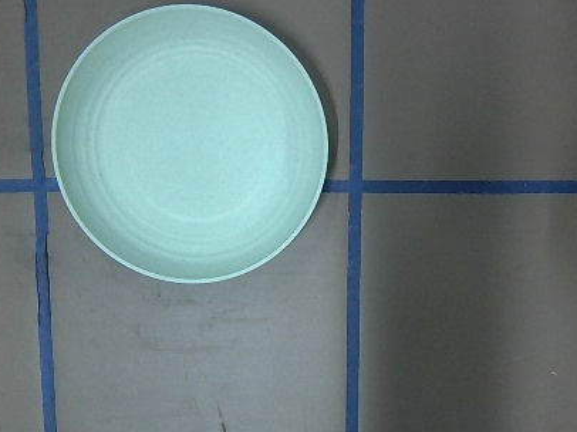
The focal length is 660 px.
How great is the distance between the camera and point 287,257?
1.697 feet

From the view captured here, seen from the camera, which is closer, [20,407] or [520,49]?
[520,49]

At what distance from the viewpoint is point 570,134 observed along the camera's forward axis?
1.607 feet

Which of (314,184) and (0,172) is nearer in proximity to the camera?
(314,184)

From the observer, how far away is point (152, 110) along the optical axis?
1.677ft

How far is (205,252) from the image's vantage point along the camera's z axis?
51.3cm

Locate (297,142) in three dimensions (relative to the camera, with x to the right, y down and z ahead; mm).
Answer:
(7, -55, 500)

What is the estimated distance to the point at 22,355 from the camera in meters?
0.54

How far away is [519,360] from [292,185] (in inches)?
8.99

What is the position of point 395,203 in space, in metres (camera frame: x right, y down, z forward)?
(0.083, -0.009, 0.506)

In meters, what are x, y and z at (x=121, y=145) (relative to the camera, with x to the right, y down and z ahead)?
(-0.126, -0.053, 0.515)

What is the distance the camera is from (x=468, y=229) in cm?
50.3

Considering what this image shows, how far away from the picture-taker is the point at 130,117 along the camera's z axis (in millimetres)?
513

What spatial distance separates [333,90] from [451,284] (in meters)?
0.18

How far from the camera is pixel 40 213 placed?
0.53m

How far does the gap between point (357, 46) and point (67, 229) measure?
26.5cm

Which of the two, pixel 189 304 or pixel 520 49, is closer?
pixel 520 49

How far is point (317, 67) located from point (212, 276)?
0.18m

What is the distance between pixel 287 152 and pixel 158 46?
0.12 meters

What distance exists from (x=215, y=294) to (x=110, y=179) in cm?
11.9

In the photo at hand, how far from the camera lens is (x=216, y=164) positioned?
511mm
